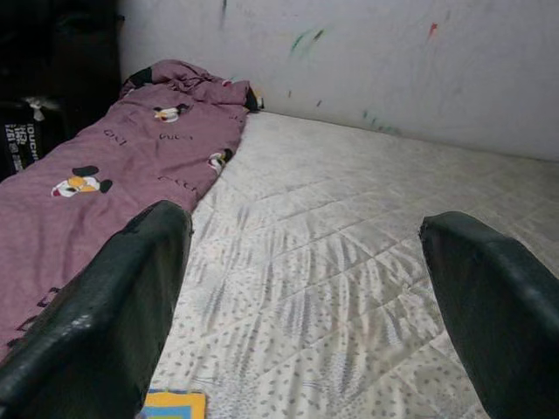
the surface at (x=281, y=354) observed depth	50.6 centimeters
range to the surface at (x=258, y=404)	44.3 centimeters
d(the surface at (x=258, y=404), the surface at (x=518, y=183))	112.6 centimeters
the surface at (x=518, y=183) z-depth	115.6 centimeters
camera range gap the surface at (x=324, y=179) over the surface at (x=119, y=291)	91.7 centimeters
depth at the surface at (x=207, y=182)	85.6 centimeters
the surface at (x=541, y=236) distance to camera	90.0 centimeters
